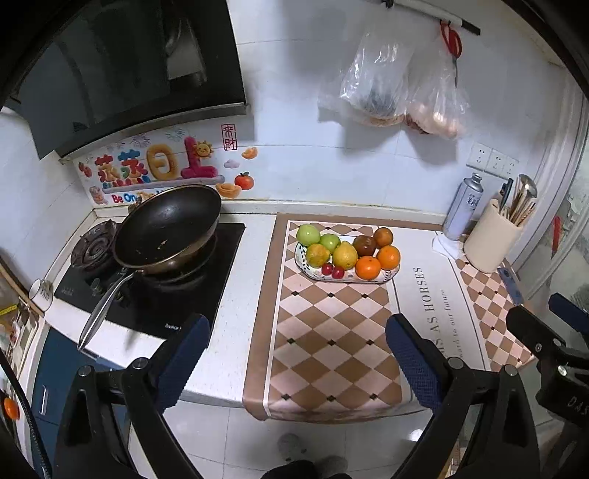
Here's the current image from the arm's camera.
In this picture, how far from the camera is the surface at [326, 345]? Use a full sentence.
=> From the viewpoint of this photo, the surface at [326, 345] is 43.2 centimetres away.
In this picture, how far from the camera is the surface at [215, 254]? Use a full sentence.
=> From the viewpoint of this photo, the surface at [215, 254] is 60.2 centimetres away.
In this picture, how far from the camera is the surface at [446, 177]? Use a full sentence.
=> From the viewpoint of this photo, the surface at [446, 177] is 58.8 centimetres away.
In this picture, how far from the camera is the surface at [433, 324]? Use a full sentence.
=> From the viewpoint of this photo, the surface at [433, 324] is 45.0 centimetres away.
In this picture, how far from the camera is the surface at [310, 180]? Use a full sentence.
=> From the viewpoint of this photo, the surface at [310, 180] is 65.6 centimetres away.
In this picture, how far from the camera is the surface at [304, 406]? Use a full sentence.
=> From the viewpoint of this photo, the surface at [304, 406] is 34.4 centimetres away.
